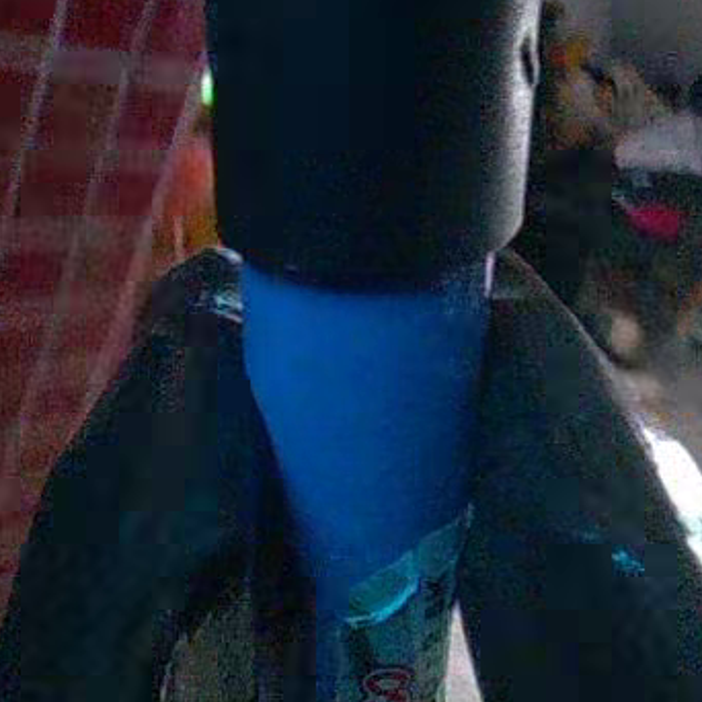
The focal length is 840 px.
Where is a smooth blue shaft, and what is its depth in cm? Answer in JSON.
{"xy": [362, 376], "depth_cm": 6.2}
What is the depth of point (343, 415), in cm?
6.4
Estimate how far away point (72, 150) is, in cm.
44.5
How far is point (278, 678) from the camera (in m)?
0.077
